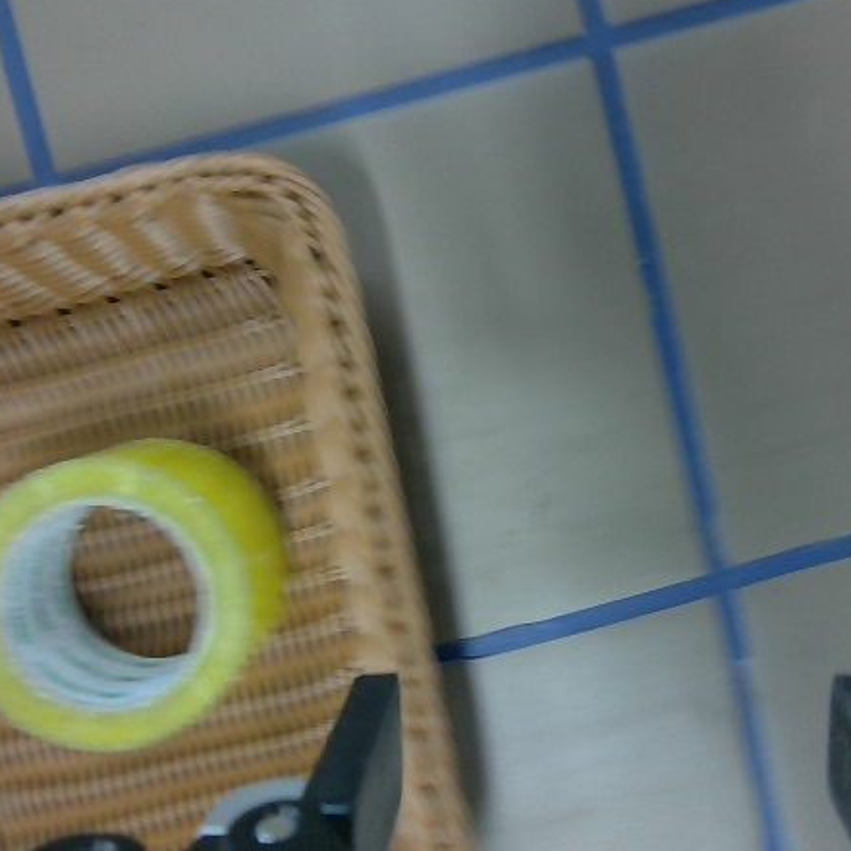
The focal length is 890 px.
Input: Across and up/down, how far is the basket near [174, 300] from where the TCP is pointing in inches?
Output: left by 6.8 inches and up by 2.8 inches
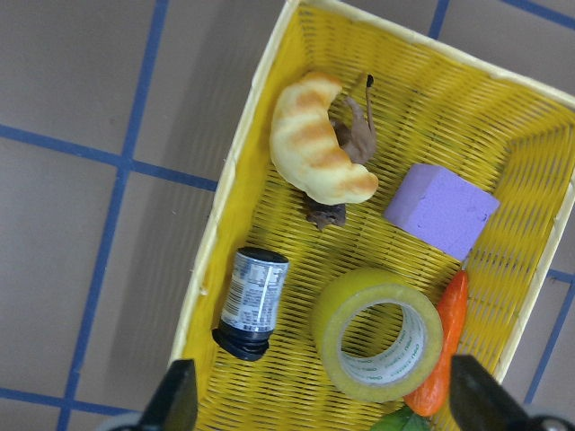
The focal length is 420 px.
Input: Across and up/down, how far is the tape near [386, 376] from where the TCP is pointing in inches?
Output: right by 3.0 inches and down by 4.5 inches
